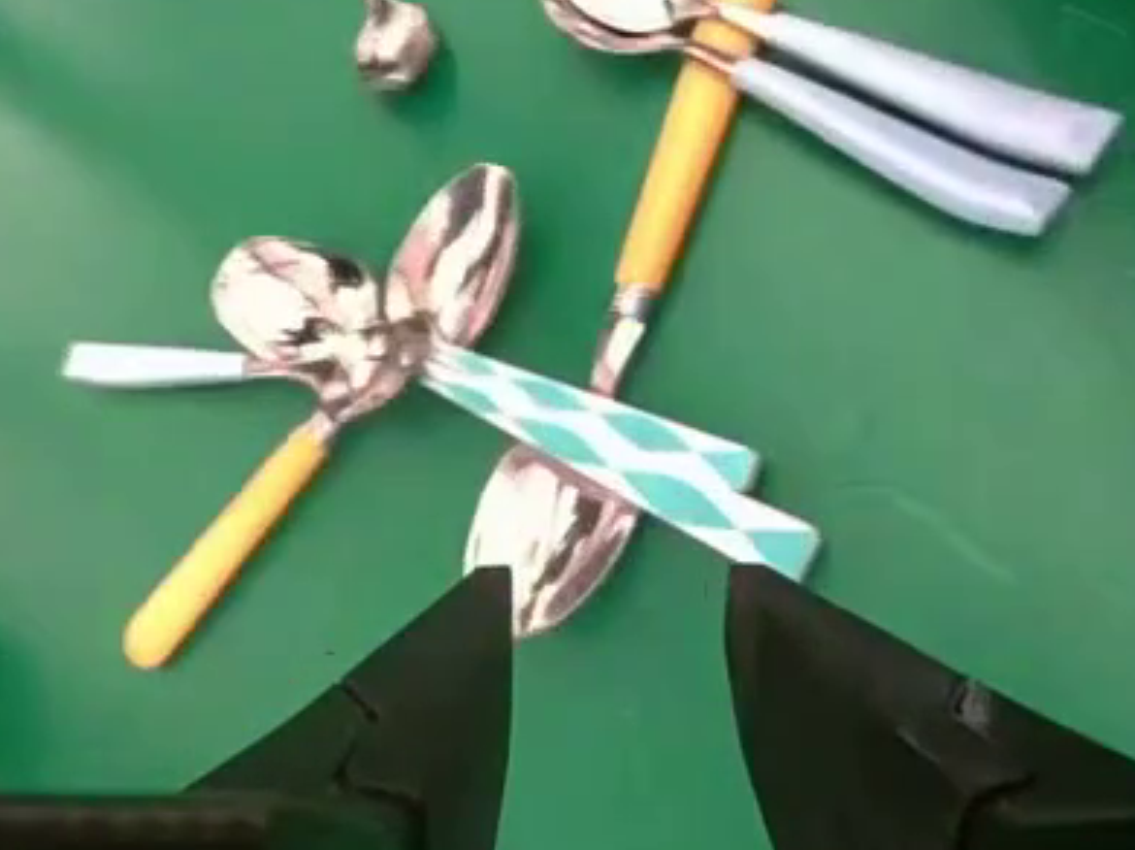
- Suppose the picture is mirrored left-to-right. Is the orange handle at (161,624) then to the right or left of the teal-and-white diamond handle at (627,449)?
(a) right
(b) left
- a
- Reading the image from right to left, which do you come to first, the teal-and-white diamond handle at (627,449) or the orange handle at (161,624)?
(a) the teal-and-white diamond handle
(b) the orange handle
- a
